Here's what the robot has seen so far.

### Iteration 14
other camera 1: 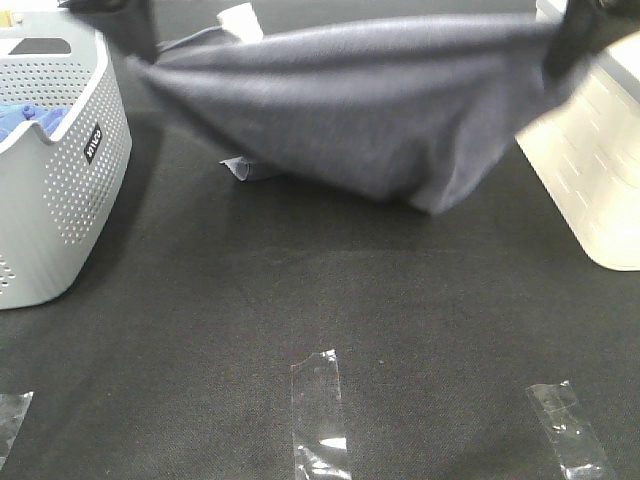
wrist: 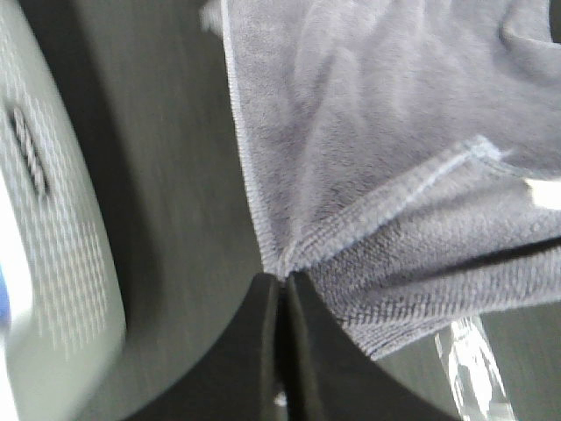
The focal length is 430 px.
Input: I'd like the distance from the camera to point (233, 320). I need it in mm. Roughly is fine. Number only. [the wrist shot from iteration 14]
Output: 91

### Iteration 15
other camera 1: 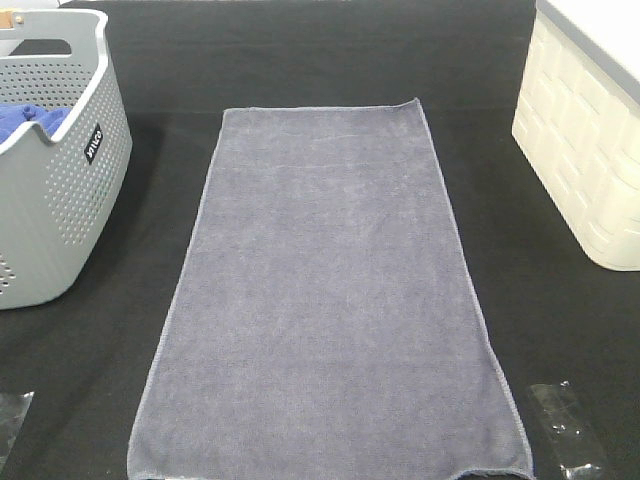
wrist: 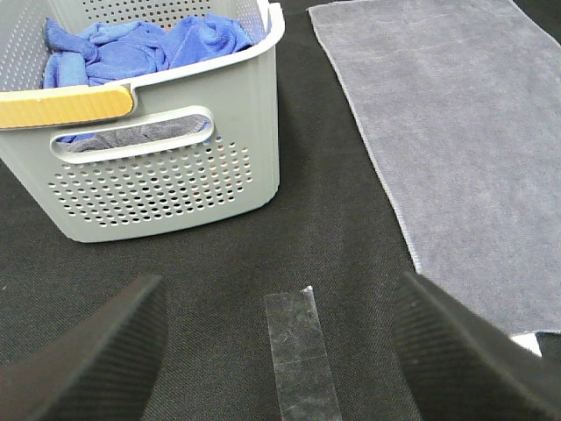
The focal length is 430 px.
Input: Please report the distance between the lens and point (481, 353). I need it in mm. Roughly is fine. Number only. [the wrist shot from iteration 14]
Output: 378
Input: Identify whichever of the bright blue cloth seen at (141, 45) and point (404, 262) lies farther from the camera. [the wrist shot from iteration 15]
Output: bright blue cloth seen at (141, 45)
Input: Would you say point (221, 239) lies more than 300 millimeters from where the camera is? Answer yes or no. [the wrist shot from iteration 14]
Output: yes
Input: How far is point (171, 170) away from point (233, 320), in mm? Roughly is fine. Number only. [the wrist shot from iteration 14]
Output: 289
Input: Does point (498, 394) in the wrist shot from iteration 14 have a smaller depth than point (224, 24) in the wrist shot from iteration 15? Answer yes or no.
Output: yes
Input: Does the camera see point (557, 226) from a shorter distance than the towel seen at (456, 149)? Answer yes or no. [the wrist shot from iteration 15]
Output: yes
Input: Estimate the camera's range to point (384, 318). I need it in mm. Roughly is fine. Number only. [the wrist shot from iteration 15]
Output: 369
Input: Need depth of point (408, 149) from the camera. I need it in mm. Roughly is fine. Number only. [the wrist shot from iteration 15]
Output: 499
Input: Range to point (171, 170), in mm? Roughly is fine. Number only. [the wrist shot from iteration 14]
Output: 365
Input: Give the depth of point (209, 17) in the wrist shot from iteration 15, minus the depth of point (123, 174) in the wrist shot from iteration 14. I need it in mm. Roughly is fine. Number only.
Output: 217
